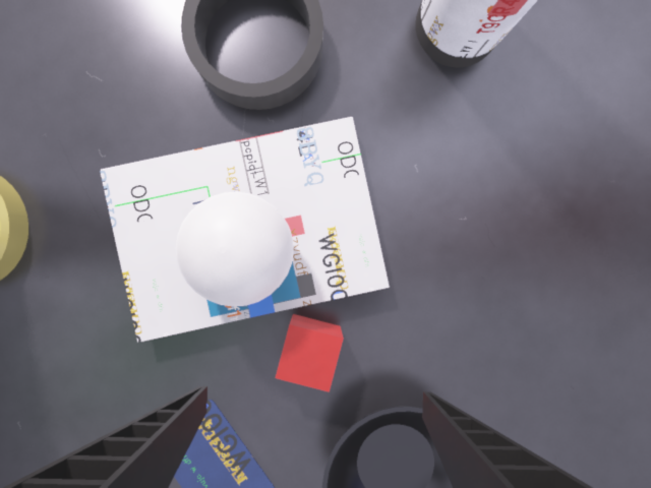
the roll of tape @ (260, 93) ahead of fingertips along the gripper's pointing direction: 11 cm
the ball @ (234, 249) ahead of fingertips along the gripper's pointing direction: 4 cm
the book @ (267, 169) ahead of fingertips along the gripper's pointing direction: 11 cm
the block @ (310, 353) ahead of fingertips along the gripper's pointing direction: 9 cm
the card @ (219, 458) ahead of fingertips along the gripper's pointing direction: 12 cm
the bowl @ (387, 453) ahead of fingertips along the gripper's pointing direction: 12 cm
